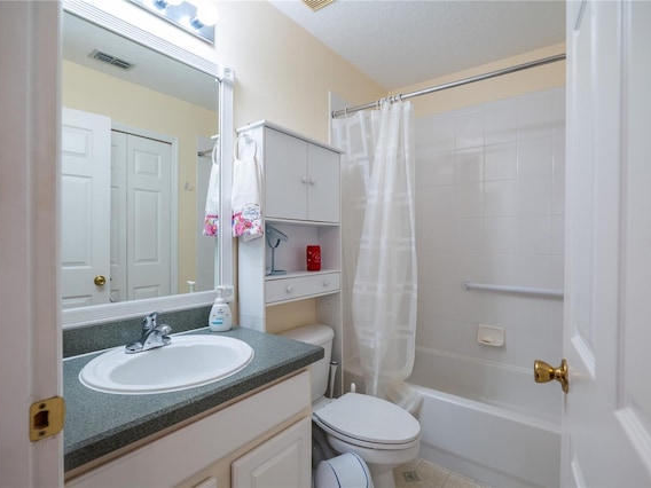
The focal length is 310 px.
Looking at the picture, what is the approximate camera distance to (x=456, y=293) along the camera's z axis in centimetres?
233

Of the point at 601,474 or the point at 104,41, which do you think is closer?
the point at 601,474

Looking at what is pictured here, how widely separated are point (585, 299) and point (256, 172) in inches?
46.1

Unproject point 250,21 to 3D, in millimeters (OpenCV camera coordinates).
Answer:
(-369, -1095, 1536)

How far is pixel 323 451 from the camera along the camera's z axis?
144cm

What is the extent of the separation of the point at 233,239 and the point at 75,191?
0.60 metres

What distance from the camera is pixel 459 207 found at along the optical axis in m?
2.33

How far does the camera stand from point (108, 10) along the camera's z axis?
106 cm

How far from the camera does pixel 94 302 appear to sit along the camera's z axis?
1.06m

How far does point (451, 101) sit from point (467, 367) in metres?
1.95

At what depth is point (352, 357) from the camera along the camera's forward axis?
206 centimetres

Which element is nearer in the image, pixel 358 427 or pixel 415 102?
pixel 358 427

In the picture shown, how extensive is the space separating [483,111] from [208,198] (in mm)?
1984

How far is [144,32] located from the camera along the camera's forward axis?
1160mm

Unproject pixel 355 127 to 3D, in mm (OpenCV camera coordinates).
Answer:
(192, -738, 1988)

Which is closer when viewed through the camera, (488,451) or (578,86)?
(578,86)

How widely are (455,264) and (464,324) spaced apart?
445 millimetres

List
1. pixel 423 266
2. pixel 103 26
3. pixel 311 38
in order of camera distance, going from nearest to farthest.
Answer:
pixel 103 26
pixel 311 38
pixel 423 266

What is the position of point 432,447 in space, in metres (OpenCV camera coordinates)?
(0.58, 1.11, 1.71)

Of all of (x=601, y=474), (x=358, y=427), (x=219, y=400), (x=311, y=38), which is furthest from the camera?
(x=311, y=38)

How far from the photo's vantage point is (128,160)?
1162 millimetres

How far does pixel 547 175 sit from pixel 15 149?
8.07 feet

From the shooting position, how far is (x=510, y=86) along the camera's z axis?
2.13 metres
